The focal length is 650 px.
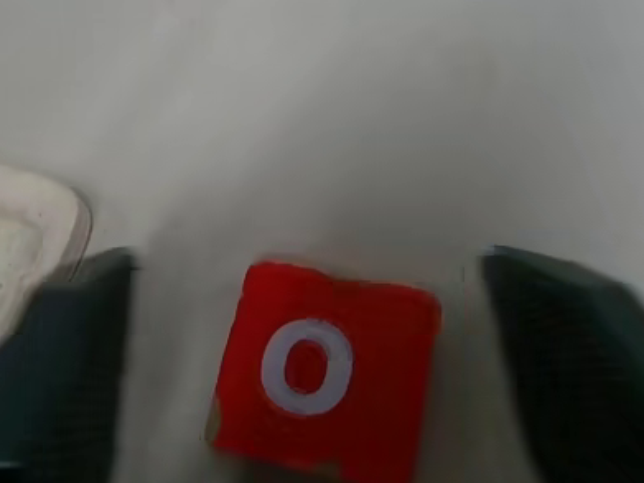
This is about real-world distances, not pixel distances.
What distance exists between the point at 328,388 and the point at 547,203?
5.0 cm

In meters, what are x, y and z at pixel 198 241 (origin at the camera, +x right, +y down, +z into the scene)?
(-0.022, 0.000, 0.113)

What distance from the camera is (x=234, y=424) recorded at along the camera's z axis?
0.095 meters

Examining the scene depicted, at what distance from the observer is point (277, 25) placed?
0.427ft

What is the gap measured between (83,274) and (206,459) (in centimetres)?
3.4

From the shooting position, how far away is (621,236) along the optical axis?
0.112 metres

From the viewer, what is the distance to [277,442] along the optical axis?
0.307 feet

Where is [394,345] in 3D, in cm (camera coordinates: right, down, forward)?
(1.0, 1.5, 9.7)

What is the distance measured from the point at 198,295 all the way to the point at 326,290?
2.3 cm

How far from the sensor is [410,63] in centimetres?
12.6

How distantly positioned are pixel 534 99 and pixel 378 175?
0.106 feet

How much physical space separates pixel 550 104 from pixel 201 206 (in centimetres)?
6.6

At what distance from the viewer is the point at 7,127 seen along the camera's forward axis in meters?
0.122

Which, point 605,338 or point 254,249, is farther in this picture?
point 254,249

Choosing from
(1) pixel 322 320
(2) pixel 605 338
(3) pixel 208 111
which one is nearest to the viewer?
(2) pixel 605 338

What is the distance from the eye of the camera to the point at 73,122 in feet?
0.403

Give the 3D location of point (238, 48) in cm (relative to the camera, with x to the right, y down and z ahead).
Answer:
(-1.7, -3.9, 12.9)

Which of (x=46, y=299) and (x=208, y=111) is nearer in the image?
(x=46, y=299)

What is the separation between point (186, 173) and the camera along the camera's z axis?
0.388 feet

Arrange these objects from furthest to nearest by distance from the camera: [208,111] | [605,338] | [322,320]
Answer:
1. [208,111]
2. [322,320]
3. [605,338]

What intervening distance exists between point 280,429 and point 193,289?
0.029m

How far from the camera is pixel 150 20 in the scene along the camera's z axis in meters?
0.132

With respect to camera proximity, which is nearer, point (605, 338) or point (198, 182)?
point (605, 338)
